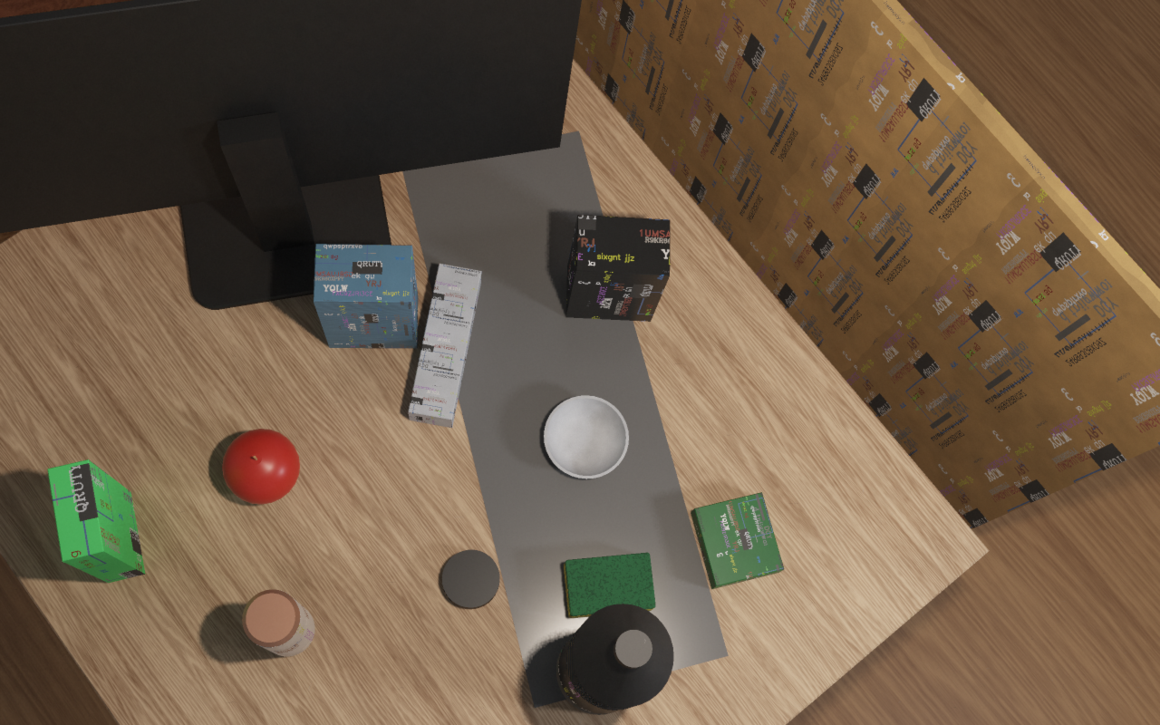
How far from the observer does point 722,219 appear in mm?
1910

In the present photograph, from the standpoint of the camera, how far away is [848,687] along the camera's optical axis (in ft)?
7.02

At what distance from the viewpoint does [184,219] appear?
1.48 m

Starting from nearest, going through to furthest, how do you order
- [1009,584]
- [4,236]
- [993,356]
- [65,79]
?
[65,79], [993,356], [4,236], [1009,584]

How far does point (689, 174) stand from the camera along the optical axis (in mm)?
1911

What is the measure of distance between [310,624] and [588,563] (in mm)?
286

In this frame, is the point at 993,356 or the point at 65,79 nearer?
the point at 65,79

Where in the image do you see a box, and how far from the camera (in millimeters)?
(366, 295), 1318 millimeters

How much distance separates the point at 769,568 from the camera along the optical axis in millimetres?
1409

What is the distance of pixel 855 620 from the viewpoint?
4.687 ft

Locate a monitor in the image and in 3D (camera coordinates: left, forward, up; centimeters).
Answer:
(267,118), at (28.4, 123.2, 22.2)

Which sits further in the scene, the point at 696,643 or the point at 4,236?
the point at 4,236

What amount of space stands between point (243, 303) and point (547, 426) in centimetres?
35.6

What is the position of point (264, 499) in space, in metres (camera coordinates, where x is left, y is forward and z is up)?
(0.319, 1.370, -0.139)

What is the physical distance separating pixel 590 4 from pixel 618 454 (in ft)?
2.31

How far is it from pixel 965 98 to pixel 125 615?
96.9cm

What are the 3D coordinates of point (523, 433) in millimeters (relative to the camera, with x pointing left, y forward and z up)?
(61, 1456, -76)

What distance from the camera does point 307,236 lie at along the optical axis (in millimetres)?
1464

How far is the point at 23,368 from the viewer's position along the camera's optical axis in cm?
143.4
